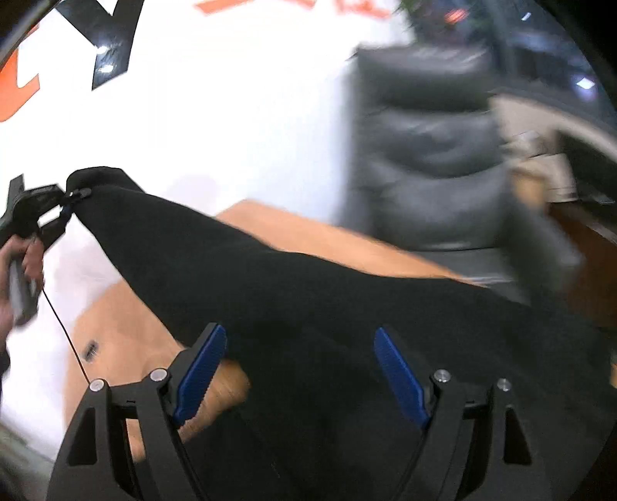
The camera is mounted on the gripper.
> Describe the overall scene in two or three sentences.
A large piece of black fabric is stretched across a light wooden surface, with one corner held up by a gripper at the left. Two dark gripper fingers with blue pads are in the foreground. A padded grey chair and a white wall with parts of large lettering are blurred in the background.
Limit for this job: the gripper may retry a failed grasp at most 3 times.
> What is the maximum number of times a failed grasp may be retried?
A failed grasp may be retried at most 3 times.
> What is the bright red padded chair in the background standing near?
The padded chair is grey rather than red, and it stands near a white wall.
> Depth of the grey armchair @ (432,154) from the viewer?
About 23.7 inches.
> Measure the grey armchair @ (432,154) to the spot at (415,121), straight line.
About 4.6 inches.
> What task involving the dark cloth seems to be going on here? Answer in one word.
Folding
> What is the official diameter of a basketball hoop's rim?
A basketball hoop's rim is 18 inches, or about 46 centimetres, in diameter.
